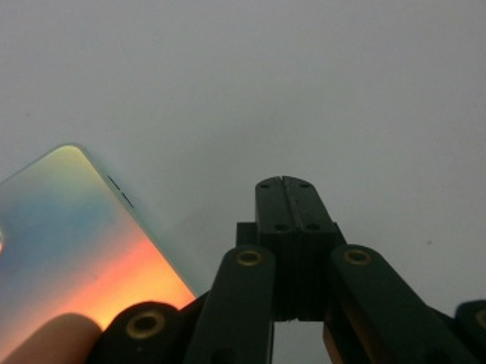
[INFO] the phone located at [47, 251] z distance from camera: 0.154 m
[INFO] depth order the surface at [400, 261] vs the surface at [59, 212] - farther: the surface at [59, 212]
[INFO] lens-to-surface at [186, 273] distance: 0.144 m
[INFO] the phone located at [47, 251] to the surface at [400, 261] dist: 0.158 m
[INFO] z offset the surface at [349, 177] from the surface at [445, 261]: 0.023 m
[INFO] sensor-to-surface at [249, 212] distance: 0.156 m
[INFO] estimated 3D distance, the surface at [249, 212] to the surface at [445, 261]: 0.088 m
